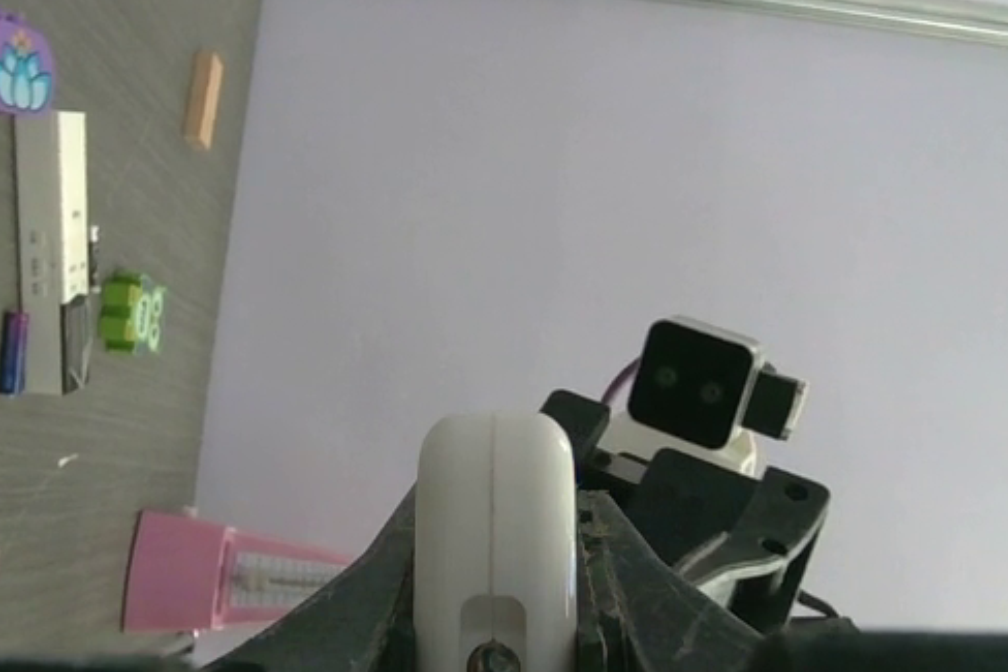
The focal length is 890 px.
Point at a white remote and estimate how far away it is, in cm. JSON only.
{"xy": [496, 509], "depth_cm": 9.2}
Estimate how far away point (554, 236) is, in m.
0.930
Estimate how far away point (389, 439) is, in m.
0.886
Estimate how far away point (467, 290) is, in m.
0.914
